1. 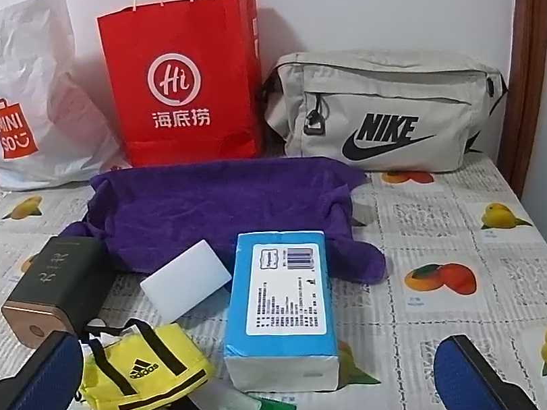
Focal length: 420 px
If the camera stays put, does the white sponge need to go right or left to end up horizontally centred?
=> right
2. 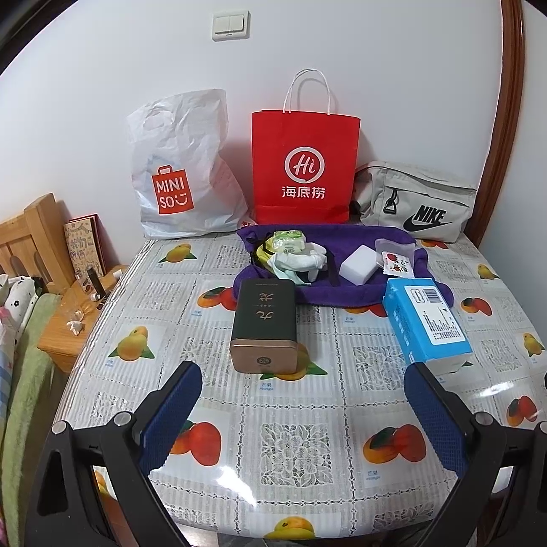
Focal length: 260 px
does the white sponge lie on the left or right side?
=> right
